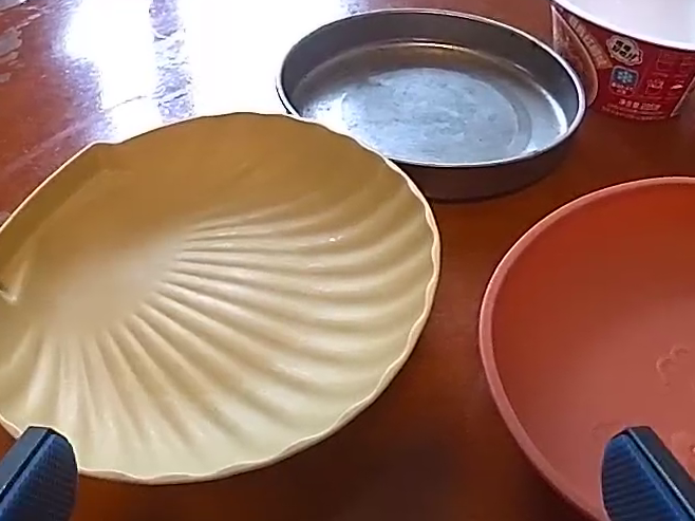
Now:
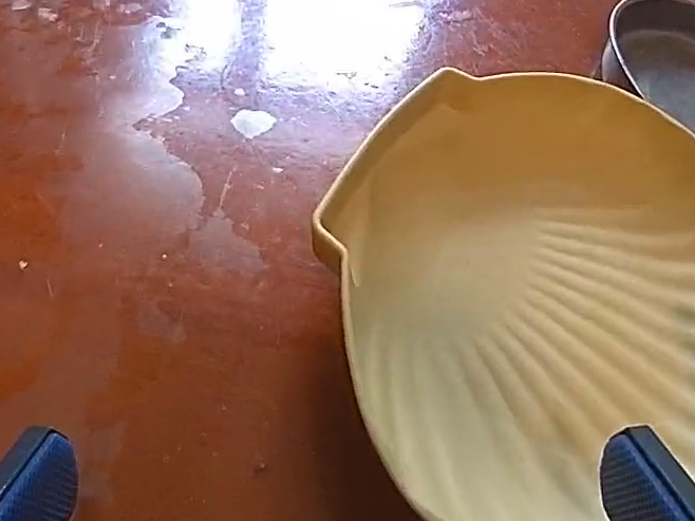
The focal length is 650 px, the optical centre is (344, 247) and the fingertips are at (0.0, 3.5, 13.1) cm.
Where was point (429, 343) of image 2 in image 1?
[80, 337]
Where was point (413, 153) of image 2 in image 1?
[80, 210]
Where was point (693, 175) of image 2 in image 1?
[335, 160]
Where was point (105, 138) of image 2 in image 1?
out of view
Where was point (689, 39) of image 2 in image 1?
[398, 44]
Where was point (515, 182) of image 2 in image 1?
[172, 210]
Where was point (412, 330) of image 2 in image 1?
[69, 329]
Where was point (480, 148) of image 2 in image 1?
[140, 192]
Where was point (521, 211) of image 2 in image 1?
[176, 230]
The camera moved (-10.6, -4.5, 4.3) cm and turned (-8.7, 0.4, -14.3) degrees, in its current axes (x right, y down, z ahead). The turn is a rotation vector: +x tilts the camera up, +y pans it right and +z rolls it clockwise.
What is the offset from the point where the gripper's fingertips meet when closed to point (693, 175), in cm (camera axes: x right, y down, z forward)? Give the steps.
Match in image 1: (335, 160)
Lens distortion: too large to triangulate
Estimated depth ≈ 18.3 cm
Right of the camera ≈ 11.0 cm
Down from the camera ≈ -2.3 cm
From the fingertips = (right, down, depth) - fingertips = (11.0, -2.3, 18.3) - (0.0, 3.5, 13.1) = (11.0, -5.8, 5.2) cm
Would closing now pinch that exact spot? no
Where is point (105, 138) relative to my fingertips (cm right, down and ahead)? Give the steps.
Match in image 1: out of view, so can't triangulate
Estimated depth ≈ 17.6 cm
Right of the camera ≈ -6.9 cm
Down from the camera ≈ -3.1 cm
From the fingertips = (right, down, depth) - fingertips = (-6.9, -3.1, 17.6) - (0.0, 3.5, 13.1) = (-6.9, -6.6, 4.5) cm
Would closing now pinch that exact spot? no
